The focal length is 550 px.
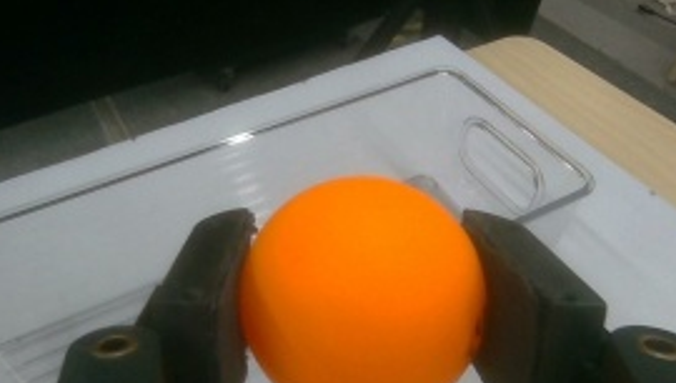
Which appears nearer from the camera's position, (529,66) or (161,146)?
(161,146)

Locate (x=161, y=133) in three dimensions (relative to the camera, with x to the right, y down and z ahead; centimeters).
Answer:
(-11.5, -3.7, 35.0)

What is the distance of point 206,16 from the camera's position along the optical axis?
48.39 inches

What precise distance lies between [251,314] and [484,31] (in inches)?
57.19

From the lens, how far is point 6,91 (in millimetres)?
1086

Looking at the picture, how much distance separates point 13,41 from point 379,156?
3.312ft

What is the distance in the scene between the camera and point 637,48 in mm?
1791

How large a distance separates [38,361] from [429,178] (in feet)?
0.734

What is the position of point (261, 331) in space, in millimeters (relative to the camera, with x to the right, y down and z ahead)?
(-11, 21, 79)

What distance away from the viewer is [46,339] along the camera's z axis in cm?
24.1

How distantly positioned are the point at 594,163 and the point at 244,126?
221mm

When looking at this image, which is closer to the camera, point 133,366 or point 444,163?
point 133,366

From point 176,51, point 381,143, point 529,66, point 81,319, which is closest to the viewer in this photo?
point 81,319

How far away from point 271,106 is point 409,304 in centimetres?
31.3

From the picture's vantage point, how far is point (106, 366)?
0.060 metres

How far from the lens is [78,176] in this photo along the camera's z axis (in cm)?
32.1

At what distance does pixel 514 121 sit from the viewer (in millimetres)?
255

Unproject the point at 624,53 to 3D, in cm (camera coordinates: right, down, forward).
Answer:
(89.7, -43.1, 177.5)

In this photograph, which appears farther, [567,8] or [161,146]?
[567,8]

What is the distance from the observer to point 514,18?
1.385 m

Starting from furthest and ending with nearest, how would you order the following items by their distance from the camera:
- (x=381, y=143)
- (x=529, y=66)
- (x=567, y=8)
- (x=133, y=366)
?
(x=567, y=8) > (x=529, y=66) > (x=381, y=143) > (x=133, y=366)

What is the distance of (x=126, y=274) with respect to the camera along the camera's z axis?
25.3cm

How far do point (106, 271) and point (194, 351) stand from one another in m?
0.199
